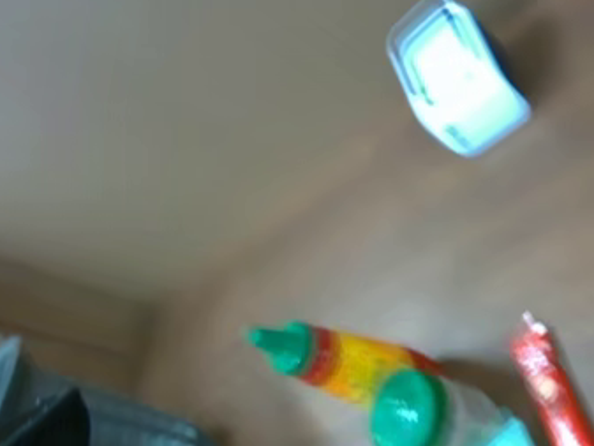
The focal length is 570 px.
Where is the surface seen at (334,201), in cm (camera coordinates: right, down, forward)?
(5.2, -2.9, 77.3)

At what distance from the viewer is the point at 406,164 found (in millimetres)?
668

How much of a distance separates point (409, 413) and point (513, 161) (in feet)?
0.869

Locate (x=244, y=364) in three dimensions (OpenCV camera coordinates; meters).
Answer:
(-0.069, 0.193, 0.799)

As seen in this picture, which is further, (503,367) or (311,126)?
(311,126)

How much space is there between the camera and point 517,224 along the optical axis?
0.495 m

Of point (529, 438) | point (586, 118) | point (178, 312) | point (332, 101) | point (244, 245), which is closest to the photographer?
point (529, 438)

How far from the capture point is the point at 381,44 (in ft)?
2.157

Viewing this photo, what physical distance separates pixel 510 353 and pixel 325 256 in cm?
32.6

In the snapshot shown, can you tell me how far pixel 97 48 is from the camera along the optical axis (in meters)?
0.693

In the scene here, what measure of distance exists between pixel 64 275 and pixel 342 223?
624 mm

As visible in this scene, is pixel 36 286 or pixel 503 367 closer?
pixel 503 367

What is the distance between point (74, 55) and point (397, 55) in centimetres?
38.3

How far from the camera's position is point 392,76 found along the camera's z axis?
2.274 feet

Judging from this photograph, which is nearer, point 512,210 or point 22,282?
point 512,210

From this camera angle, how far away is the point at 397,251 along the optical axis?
62.1 cm

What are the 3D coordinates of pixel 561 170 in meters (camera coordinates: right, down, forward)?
(0.232, -0.046, 0.476)

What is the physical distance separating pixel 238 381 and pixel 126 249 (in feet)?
1.201

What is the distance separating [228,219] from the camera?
944 millimetres

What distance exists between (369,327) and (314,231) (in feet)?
0.682

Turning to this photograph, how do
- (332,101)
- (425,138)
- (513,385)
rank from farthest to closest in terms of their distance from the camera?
(332,101), (425,138), (513,385)

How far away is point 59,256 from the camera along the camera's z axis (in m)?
1.064

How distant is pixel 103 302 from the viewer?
1.171 meters
